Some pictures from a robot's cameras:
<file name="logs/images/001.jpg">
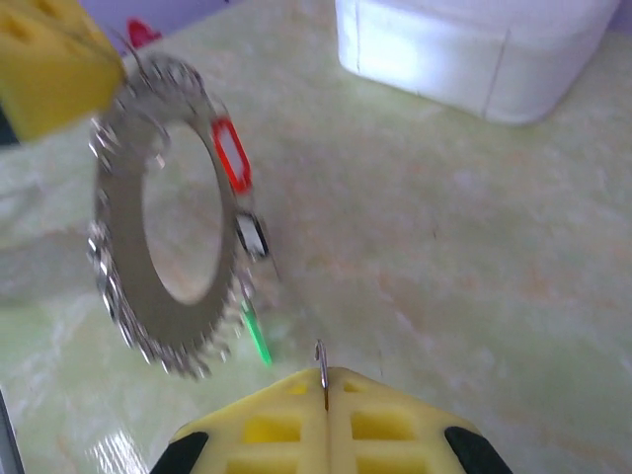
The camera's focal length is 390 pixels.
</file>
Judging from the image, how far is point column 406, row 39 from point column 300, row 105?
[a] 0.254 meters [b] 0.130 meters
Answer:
b
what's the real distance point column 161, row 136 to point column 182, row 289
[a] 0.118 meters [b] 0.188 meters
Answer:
b
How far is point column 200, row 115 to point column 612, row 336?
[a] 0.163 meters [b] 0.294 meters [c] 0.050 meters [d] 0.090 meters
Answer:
b
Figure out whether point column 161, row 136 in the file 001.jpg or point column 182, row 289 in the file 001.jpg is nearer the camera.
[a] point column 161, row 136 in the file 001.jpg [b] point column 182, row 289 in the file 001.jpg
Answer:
a
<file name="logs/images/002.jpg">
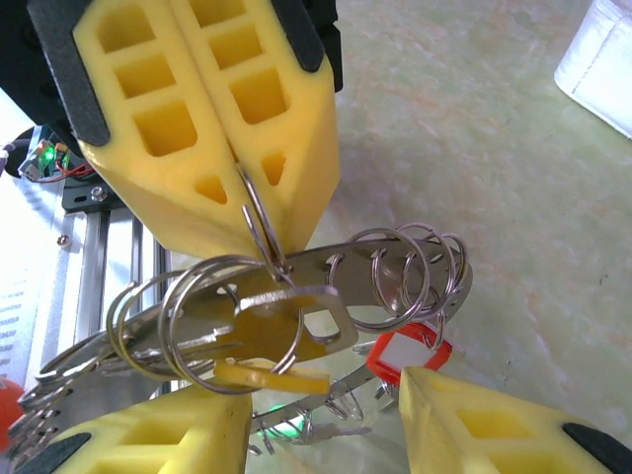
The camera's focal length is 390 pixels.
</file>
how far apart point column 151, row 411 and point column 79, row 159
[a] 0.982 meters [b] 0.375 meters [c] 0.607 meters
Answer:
b
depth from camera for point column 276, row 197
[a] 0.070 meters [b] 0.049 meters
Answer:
a
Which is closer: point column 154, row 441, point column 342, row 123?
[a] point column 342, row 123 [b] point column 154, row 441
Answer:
b
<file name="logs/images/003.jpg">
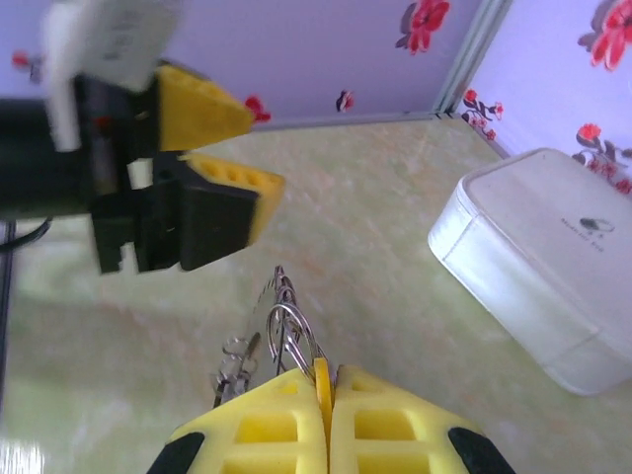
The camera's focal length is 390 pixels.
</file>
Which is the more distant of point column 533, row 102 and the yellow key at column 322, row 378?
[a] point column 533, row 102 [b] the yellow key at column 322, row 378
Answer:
a
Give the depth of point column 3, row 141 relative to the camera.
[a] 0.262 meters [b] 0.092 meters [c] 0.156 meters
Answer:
c
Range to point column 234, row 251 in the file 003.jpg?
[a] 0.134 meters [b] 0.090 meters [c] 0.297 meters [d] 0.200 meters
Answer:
d
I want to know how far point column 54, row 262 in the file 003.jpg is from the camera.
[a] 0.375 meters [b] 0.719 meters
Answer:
a
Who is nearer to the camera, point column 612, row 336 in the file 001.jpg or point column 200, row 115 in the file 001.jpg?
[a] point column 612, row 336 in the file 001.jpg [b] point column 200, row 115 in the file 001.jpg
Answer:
b
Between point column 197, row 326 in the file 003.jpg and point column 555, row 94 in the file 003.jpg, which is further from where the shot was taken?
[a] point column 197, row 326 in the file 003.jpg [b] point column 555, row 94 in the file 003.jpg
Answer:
b
